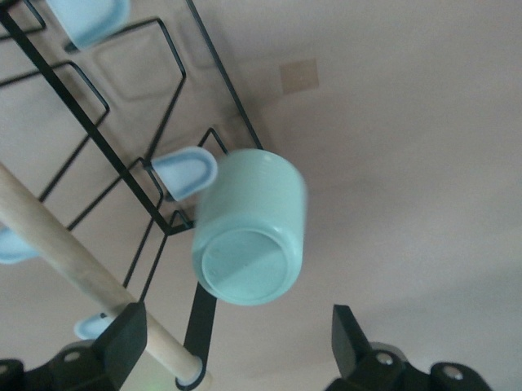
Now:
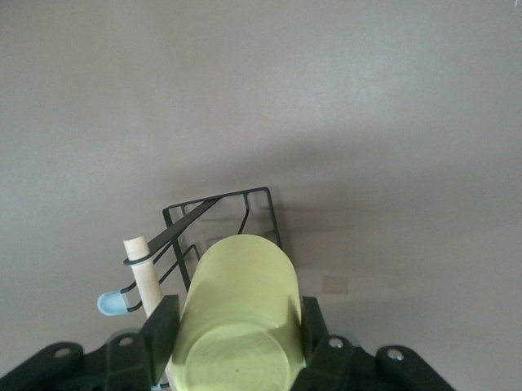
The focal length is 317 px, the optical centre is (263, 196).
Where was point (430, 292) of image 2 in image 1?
[432, 51]
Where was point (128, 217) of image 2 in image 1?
out of view
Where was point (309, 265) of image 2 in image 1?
[254, 53]
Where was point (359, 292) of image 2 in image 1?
[333, 78]
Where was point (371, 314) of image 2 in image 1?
[354, 109]
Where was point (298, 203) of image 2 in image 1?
out of view
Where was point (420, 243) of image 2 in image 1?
out of view
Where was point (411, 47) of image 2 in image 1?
out of view
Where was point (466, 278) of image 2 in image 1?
[485, 11]
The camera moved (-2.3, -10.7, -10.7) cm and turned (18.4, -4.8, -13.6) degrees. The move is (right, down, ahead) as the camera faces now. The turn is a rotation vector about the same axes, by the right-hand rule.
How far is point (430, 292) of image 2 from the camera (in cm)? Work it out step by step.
Same point in image 1: (432, 51)
Lens distortion: small
Corrected for the turn = (432, 51) rotated by (-18.4, 4.8, 13.6) degrees = (472, 201)
Parallax in y = 201 - 292 = -91 px
Pixels from centre = 201 - 196 = 5 px
Depth = (focal length · move down - pixels from centre · move ahead) / parallax = (317 · (-10.7) - 5 · (-10.7)) / (-91) = (-3391.9 - (-53.5)) / (-91) = -3338.4 / (-91) = 36.7 cm
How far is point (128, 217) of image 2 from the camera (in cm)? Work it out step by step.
Same point in image 1: out of view, so can't triangulate
Depth ≈ 39.7 cm
